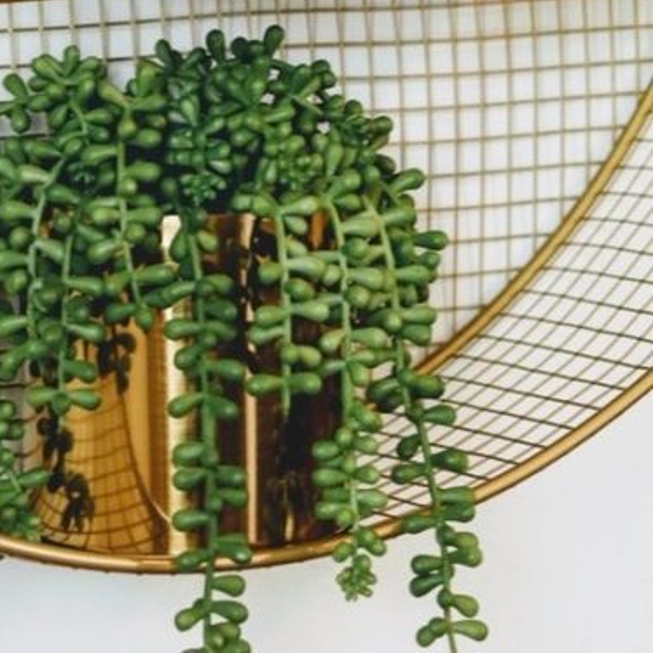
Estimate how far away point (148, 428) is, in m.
1.635
